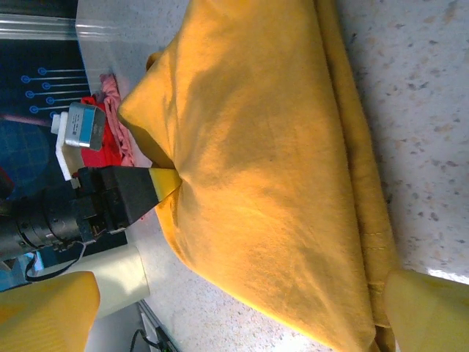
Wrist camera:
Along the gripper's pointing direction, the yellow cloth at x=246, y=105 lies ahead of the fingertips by 9 cm.
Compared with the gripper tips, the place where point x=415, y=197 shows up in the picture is higher.
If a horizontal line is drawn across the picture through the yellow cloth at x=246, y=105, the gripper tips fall below it.
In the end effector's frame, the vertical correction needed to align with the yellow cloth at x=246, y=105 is 4 cm up.
